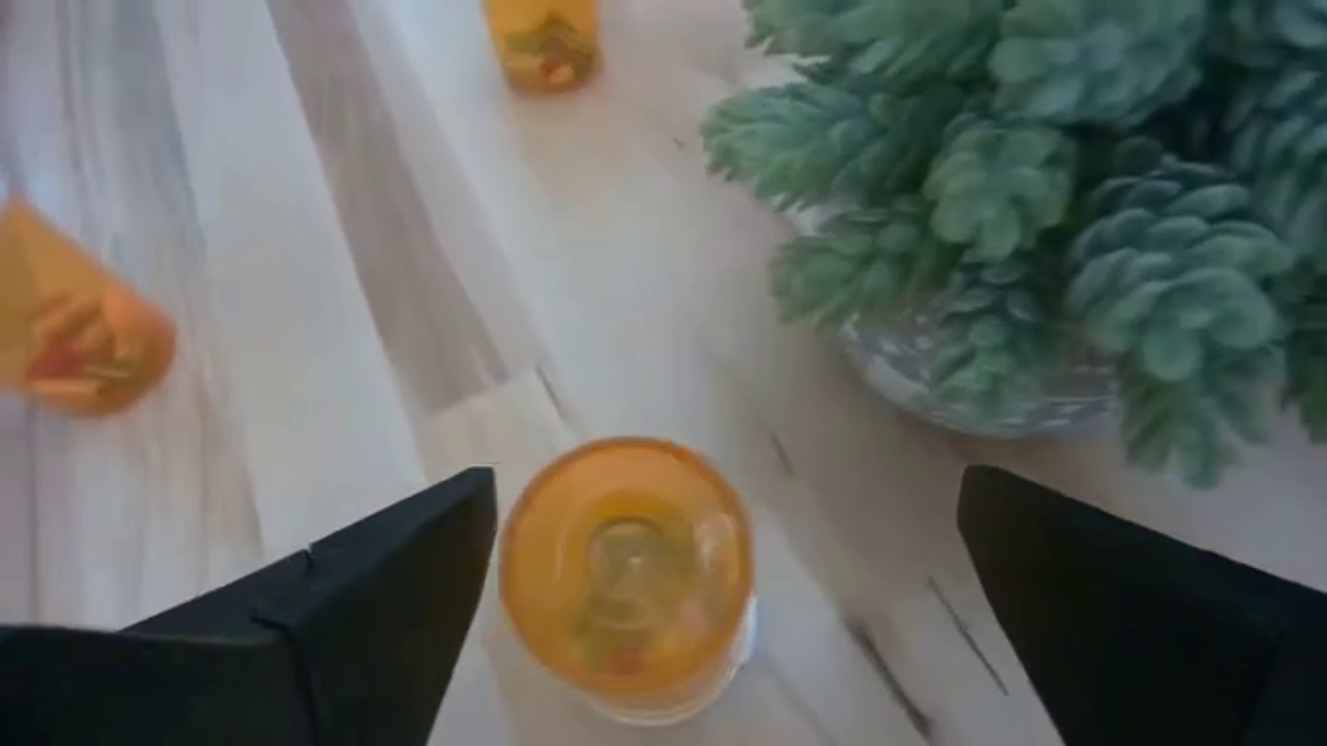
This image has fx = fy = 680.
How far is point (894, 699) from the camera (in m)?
0.15
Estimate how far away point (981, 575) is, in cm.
10.0
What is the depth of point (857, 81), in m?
0.10
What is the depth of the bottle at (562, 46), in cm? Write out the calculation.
True size ≈ 3.6 cm
Endpoints: (496, 46), (598, 46)
Size in the image = 598 − 496 = 102 px
Depth = focal length × true size / size in the image = 680 × 3.6 / 102 = 24.0 cm
